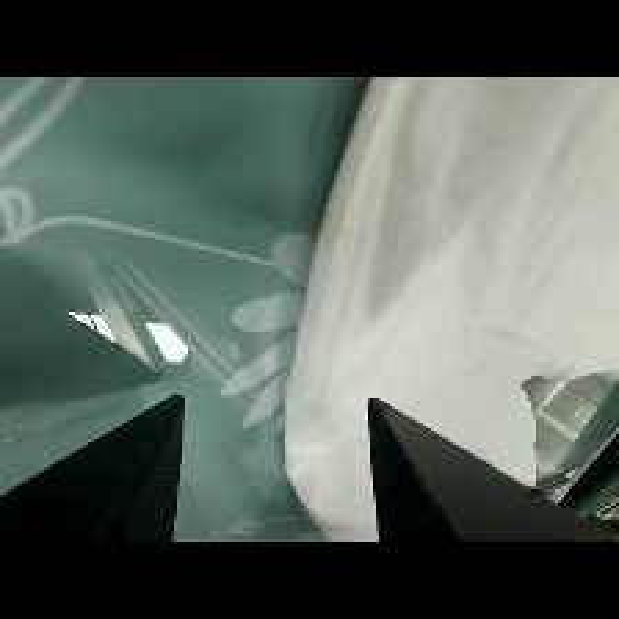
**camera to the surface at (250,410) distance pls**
About 21.1 centimeters

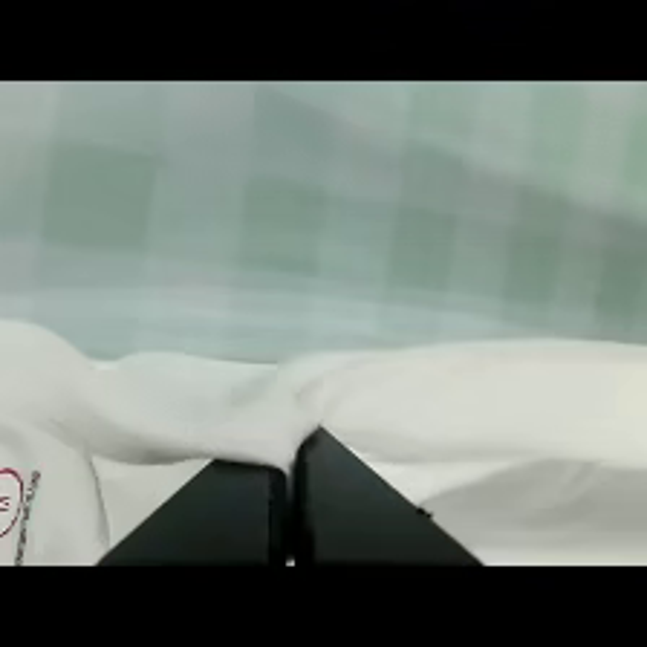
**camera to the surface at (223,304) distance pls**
About 29.3 centimeters

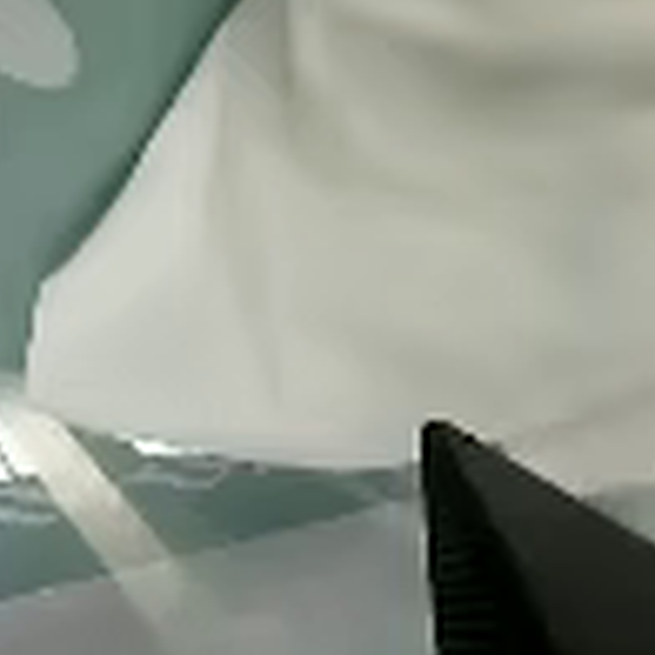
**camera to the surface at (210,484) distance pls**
About 30.3 centimeters

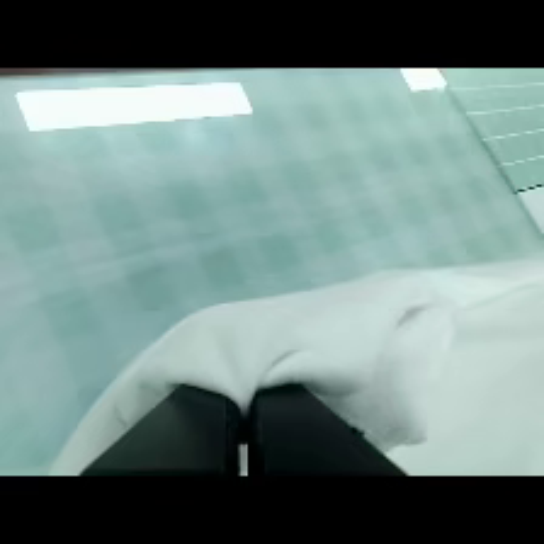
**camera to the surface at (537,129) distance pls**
About 99.4 centimeters

